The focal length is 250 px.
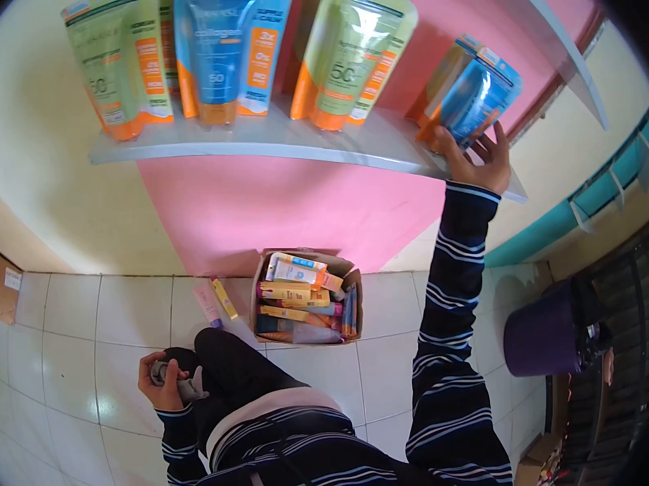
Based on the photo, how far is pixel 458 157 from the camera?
0.224 m

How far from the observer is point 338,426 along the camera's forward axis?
340 mm

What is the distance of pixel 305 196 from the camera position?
461 millimetres

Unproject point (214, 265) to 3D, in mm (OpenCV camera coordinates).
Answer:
(-329, 65, 695)

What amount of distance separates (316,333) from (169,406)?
17.42 inches

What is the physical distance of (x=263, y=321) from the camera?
2.271 feet

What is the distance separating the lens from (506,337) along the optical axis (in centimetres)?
95.9

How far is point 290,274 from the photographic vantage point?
64.1 centimetres

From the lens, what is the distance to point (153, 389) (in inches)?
9.23

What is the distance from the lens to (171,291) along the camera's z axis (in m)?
0.688

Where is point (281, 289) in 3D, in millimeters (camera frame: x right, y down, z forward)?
(-111, 123, 639)

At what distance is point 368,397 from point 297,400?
412 millimetres

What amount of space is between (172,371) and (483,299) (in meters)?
1.314

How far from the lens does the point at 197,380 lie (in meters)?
0.330

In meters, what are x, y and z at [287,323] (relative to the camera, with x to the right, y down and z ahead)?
(-0.101, 0.228, 0.674)

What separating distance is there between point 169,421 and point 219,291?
49.4 centimetres
